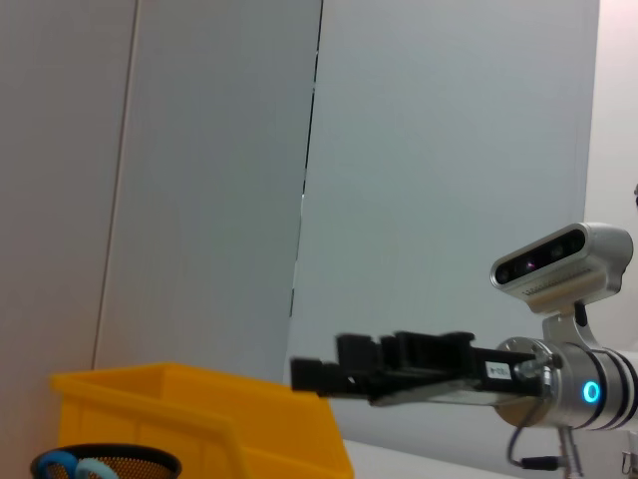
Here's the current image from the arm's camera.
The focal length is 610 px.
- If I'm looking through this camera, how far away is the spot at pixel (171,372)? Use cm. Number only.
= 60.8
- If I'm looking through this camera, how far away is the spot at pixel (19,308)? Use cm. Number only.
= 49.4
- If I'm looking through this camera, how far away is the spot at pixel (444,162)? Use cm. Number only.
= 86.0
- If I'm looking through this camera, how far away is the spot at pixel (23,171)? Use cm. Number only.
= 48.8
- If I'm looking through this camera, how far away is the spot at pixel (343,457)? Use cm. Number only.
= 51.5
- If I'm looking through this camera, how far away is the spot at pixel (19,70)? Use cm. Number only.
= 47.8
